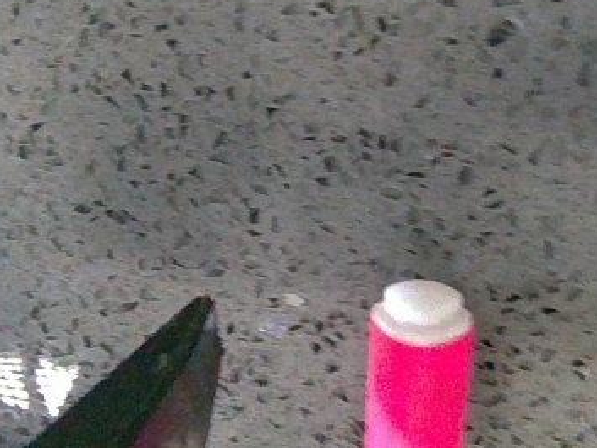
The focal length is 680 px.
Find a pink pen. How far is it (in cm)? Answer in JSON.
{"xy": [421, 323], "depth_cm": 9.9}
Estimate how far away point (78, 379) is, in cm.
12.8
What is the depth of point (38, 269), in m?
0.126
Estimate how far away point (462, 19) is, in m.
0.101
